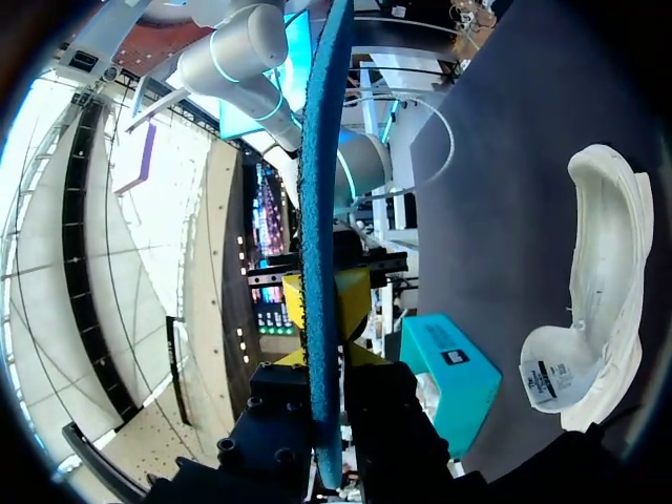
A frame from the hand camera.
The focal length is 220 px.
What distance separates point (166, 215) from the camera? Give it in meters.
4.19 m

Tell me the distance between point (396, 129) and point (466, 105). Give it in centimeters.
390 cm

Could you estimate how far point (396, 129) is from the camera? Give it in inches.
140 in

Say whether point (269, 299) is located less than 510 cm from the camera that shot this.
nope

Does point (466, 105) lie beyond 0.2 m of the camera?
yep

